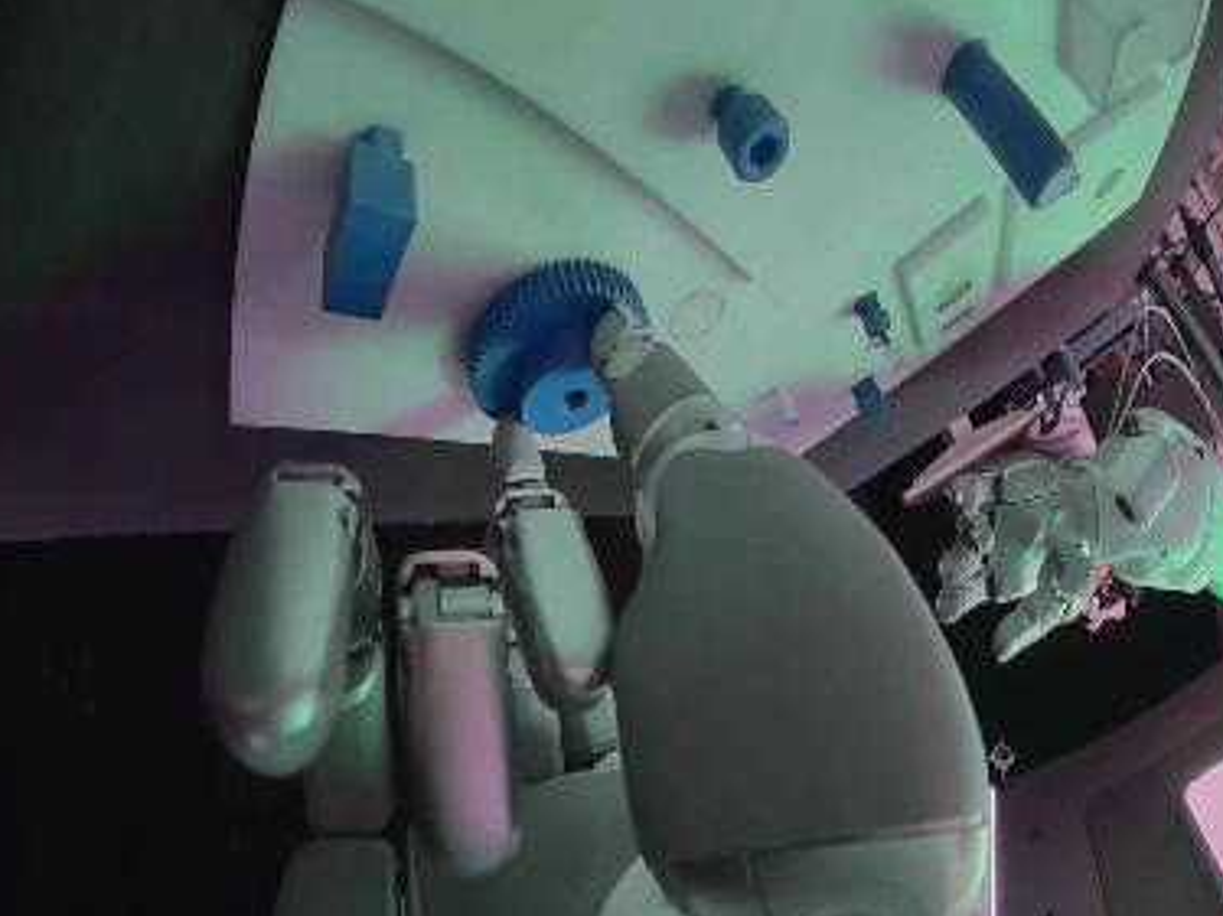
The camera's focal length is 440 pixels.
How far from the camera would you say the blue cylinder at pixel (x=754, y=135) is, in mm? 70 mm
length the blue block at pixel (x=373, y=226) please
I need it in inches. 1.2 in
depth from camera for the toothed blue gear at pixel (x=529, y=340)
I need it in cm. 12.2 cm
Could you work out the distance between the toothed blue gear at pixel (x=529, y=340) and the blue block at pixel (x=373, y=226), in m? 0.063 m
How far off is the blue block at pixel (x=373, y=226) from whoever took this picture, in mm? 60 mm
